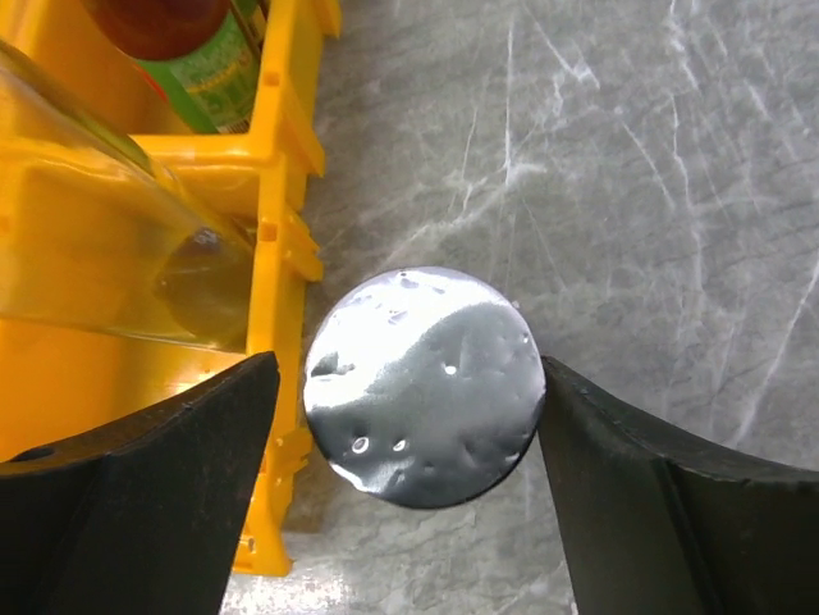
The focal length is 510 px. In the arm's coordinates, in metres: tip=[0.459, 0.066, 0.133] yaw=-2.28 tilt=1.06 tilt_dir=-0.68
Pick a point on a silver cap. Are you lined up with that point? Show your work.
Silver cap: pixel (425, 383)
Going straight down, the gripper lands at: (401, 367)
Offset right in the picture: about 0.009 m
Offset up in the picture: about -0.006 m
Picture right, in the arm's axes = (cos(yaw), sin(yaw)) = (cos(-2.28), sin(-2.28)) = (-0.651, -0.759)
Picture up, in the arm's axes = (-sin(yaw), cos(yaw)) = (0.759, -0.651)
Move = offset right * picture right + offset up * picture up = 0.009 * (-0.651, -0.759) + (-0.006) * (0.759, -0.651) = (-0.010, -0.003) m
New position = tip + move = (0.459, 0.066) + (-0.010, -0.003) = (0.449, 0.063) m
Length of the move = sqrt((-0.010)^2 + (-0.003)^2) = 0.010 m
Lined up (within 0.02 m)? 0.010 < 0.02, so yes
